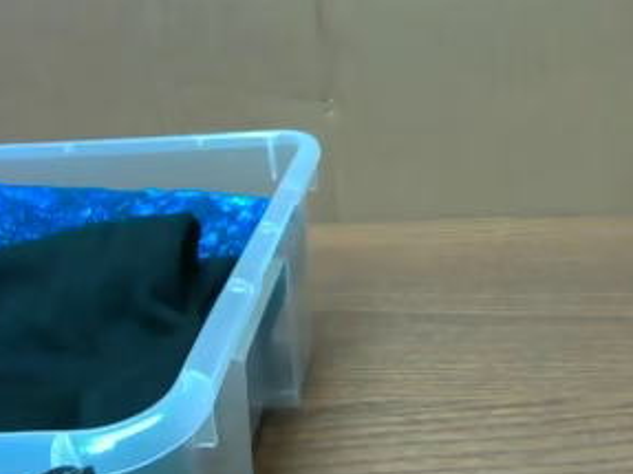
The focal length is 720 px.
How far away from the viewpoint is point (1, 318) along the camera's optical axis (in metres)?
0.305

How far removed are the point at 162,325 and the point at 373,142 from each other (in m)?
0.370

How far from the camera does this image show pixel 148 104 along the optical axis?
64.6cm

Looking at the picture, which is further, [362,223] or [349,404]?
[362,223]

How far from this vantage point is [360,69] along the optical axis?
59.8 centimetres

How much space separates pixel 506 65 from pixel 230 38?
228 millimetres

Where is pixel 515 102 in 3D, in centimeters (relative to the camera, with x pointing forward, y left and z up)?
(58.3, -16.7, 11.3)

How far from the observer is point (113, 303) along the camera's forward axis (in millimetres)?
293

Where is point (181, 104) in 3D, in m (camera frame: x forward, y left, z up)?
(0.640, 0.111, 0.113)

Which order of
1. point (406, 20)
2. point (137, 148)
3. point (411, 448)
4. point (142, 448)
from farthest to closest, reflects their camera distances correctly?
1. point (406, 20)
2. point (137, 148)
3. point (411, 448)
4. point (142, 448)

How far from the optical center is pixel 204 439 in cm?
21.2

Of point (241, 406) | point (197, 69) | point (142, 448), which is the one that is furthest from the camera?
point (197, 69)

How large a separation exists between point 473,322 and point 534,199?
7.44 inches

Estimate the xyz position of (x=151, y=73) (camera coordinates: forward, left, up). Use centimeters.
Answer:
(63.4, 13.5, 13.7)

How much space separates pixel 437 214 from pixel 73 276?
0.393 m

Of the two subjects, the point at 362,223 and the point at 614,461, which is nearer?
the point at 614,461

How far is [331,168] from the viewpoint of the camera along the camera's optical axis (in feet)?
2.094

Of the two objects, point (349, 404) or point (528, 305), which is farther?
point (528, 305)

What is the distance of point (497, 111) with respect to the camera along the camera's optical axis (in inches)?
23.21

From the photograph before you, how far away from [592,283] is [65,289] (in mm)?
358

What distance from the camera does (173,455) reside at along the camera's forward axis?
8.00 inches

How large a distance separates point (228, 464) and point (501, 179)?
420 millimetres

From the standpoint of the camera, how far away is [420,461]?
360 millimetres
